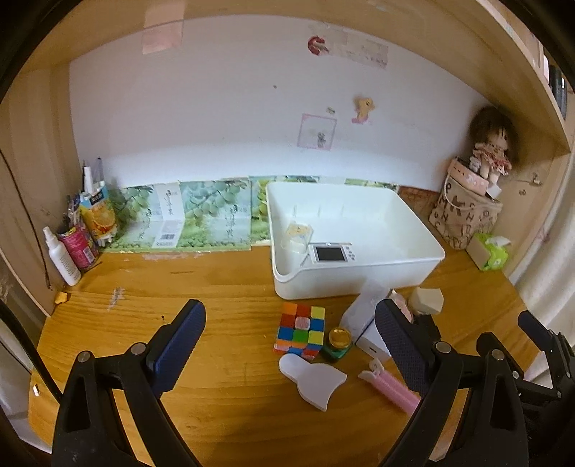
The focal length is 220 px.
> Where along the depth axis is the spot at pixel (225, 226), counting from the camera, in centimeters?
About 46.3 centimeters
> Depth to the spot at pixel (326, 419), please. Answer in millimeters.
About 199 millimeters
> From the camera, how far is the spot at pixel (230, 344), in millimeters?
About 270 millimeters
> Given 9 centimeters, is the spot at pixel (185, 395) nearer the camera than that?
No
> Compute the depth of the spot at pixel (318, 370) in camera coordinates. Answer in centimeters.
About 23.7 centimeters
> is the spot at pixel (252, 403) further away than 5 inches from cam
Yes
